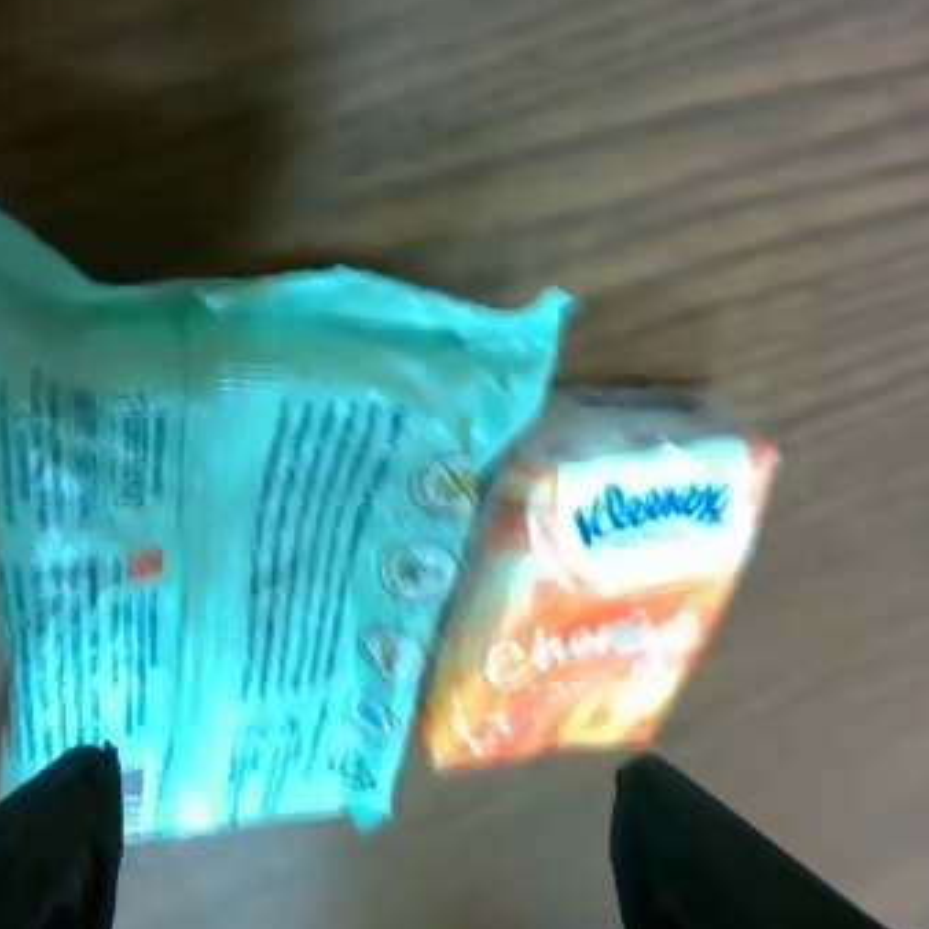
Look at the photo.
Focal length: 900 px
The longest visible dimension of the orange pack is 7.7 centimetres.
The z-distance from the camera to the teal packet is 12.4 centimetres.
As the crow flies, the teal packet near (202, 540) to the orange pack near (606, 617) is 7.5 centimetres.
